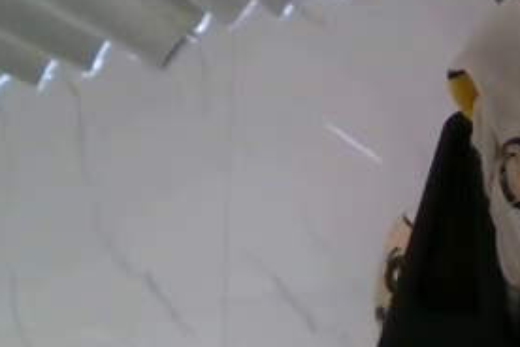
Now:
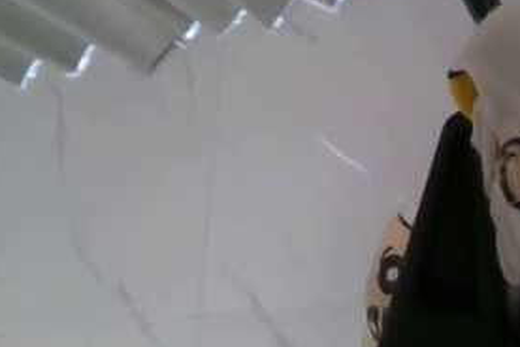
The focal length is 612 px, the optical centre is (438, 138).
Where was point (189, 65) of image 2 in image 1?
[203, 58]
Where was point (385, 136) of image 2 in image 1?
[399, 116]
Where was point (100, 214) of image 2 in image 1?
[123, 207]
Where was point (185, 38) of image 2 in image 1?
[196, 31]
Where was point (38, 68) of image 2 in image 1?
[54, 70]
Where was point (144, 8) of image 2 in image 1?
[156, 3]
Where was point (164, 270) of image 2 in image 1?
[189, 258]
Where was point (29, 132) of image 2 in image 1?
[49, 133]
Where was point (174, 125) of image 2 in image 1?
[191, 117]
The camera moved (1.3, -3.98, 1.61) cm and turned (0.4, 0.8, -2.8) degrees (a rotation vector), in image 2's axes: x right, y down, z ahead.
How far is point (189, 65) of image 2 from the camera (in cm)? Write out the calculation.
In image 1: (203, 58)
Lens distortion: small
Without the rotation = (203, 58) rotated by (-0.4, -0.8, 2.8) degrees = (197, 50)
Parallax in y = 50 - 65 = -15 px
Pixels from centre = 50 - 138 = -88 px
Depth = (focal length · move down - pixels from centre · move ahead) / parallax = (612 · (-3.98) - (-88) · 1.61) / (-15) = (-2435.76 - (-141.68)) / (-15) = -2294.08 / (-15) = 152.9 cm
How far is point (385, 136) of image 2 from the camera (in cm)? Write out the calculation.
In image 1: (399, 116)
Lens distortion: small
Without the rotation = (399, 116) rotated by (-0.4, -0.8, 2.8) degrees = (391, 118)
Parallax in y = 118 - 136 = -18 px
Pixels from centre = 118 - 138 = -20 px
Depth = (focal length · move down - pixels from centre · move ahead) / parallax = (612 · (-3.98) - (-20) · 1.61) / (-18) = (-2435.76 - (-32.2)) / (-18) = -2403.56 / (-18) = 133.5 cm
